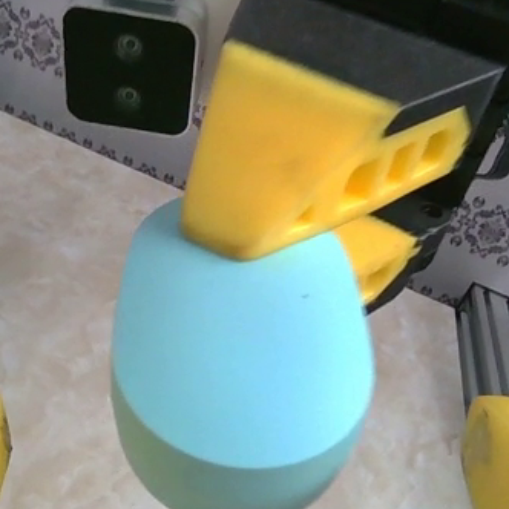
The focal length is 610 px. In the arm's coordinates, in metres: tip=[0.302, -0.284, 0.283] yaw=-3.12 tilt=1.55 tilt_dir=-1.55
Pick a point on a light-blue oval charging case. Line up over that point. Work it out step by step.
Light-blue oval charging case: at (244, 362)
Going straight down, the gripper lands at: (237, 422)
Error right in the picture ≈ -0.002 m
Error up in the picture ≈ 0.002 m
Picture right, in the arm's axes = (cos(yaw), sin(yaw)) = (cos(-3.12), sin(-3.12)) = (-1.000, -0.022)
Picture up, in the arm's axes = (-sin(yaw), cos(yaw)) = (0.022, -1.000)
Move = error right × picture right + error up × picture up = -0.002 × (-1.000, -0.022) + 0.002 × (0.022, -1.000) = (0.002, -0.002) m
New position = tip + move = (0.302, -0.284) + (0.002, -0.002) = (0.304, -0.286) m
Length of the move = √(0.002² + (-0.002)²) = 0.003 m
Lined up already (within 0.02 m)? 0.003 < 0.02, so yes
